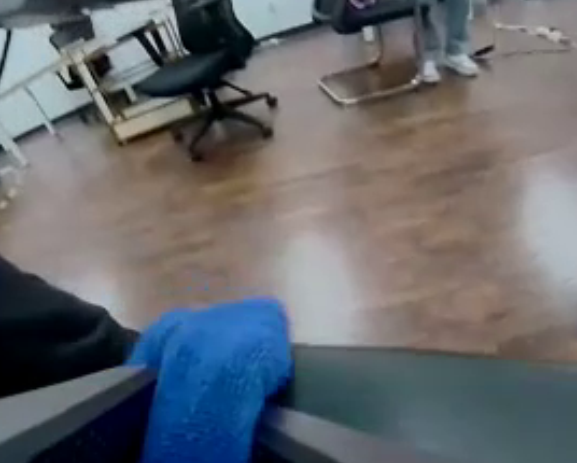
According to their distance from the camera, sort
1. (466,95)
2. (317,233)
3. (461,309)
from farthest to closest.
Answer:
(466,95) > (317,233) > (461,309)

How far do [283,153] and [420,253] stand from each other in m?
0.80

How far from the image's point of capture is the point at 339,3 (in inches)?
56.93

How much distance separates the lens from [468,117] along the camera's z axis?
145.8 centimetres

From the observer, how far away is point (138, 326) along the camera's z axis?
974 mm

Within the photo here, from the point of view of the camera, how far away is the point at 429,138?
4.591 feet

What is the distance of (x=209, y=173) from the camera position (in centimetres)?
155.9

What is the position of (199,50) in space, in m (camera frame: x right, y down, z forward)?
(-0.440, -1.000, 1.586)

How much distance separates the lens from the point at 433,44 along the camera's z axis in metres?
1.81

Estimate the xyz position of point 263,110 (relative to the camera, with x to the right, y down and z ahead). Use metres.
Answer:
(-0.128, -0.741, 1.945)

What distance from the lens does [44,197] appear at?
1.82 meters

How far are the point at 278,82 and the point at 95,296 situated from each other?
187.4cm

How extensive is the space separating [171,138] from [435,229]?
163.7 centimetres

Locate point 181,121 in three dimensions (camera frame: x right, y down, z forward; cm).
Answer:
(-69.6, -75.8, 205.1)

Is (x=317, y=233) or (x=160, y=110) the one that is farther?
(x=160, y=110)

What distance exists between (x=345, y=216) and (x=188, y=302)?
0.61 meters

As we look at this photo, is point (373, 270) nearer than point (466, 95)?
Yes

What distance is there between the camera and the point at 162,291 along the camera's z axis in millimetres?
1071

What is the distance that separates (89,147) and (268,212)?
1941 millimetres

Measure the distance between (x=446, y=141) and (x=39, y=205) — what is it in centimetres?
237.7

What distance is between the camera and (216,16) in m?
1.32

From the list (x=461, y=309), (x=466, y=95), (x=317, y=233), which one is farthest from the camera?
(x=466, y=95)

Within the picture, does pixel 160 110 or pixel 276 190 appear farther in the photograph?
pixel 160 110
